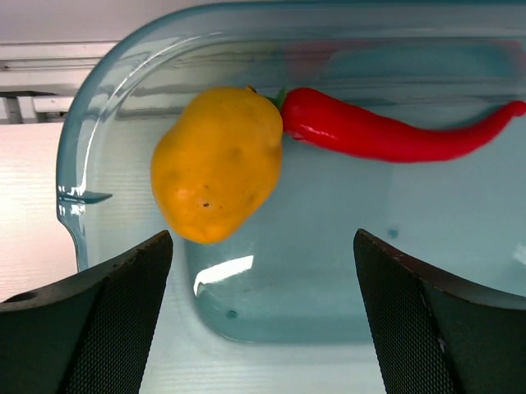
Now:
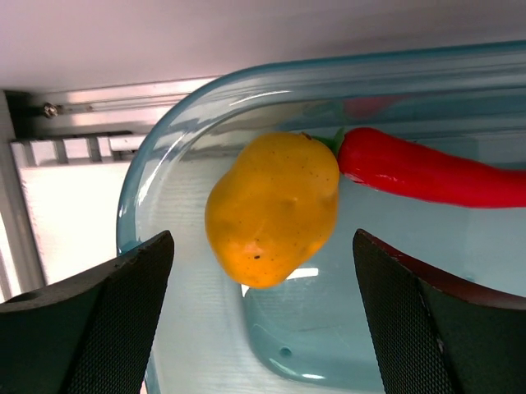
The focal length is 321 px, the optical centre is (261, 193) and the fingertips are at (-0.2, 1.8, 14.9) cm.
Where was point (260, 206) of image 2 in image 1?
[209, 153]
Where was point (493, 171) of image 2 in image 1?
[415, 130]
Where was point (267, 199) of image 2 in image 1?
[216, 145]
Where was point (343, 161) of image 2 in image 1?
[285, 118]
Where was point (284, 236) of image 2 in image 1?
[233, 184]
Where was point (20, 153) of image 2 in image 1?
out of view
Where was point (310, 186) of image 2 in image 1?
[257, 134]
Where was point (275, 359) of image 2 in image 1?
[221, 322]
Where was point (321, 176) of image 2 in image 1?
[267, 125]
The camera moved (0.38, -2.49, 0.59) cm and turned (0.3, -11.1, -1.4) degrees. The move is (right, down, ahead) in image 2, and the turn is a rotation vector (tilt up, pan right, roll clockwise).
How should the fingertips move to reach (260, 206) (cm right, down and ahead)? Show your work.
Same point in image 1: (209, 153)
Lens distortion: small
Without the rotation = (209, 153) rotated by (-0.3, 11.1, 1.4) degrees = (273, 155)
Disparity in y = 155 − 206 = -51 px
Pixels from centre = 155 − 193 = -38 px
Depth = (focal length × move down − pixels from centre × move ahead) / disparity = (321 × (-2.49) − (-38) × 0.59) / (-51) = (-799.29 − (-22.42)) / (-51) = -776.87 / (-51) = 15.2 cm
Right of the camera = (x − centre x) × depth / focal length = (260 − 261) × 15.2 / 321 = 0.0 cm
Down from the camera = (y − centre y) × depth / focal length = (206 − 193) × 15.2 / 321 = 0.6 cm
Offset = (right, down, depth) − fingertips = (0.0, 0.6, 15.2) − (-0.2, 1.8, 14.9) = (0.2, -1.2, 0.3) cm
Would closing now pinch that exact spot? maybe
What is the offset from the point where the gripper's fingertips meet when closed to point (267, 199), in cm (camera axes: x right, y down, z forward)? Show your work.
Same point in image 1: (216, 145)
Lens distortion: small
Without the rotation = (216, 145) rotated by (-0.3, 11.1, 1.4) degrees = (280, 147)
Disparity in y = 147 − 199 = -52 px
Pixels from centre = 147 − 193 = -46 px
Depth = (focal length × move down − pixels from centre × move ahead) / disparity = (321 × (-2.49) − (-46) × 0.59) / (-52) = (-799.29 − (-27.14)) / (-52) = -772.15 / (-52) = 14.8 cm
Right of the camera = (x − centre x) × depth / focal length = (267 − 261) × 14.8 / 321 = 0.3 cm
Down from the camera = (y − centre y) × depth / focal length = (199 − 193) × 14.8 / 321 = 0.3 cm
Offset = (right, down, depth) − fingertips = (0.3, 0.3, 14.8) − (-0.2, 1.8, 14.9) = (0.5, -1.5, -0.1) cm
Would closing now pinch that exact spot? maybe
